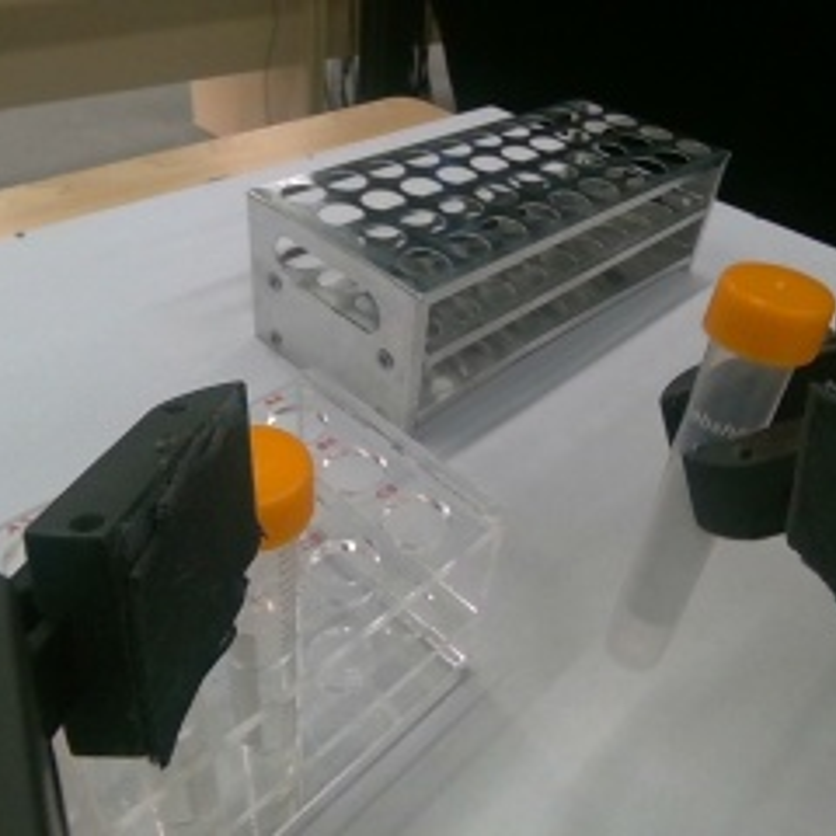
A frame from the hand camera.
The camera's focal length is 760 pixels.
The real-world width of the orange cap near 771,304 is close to 20 millimeters.
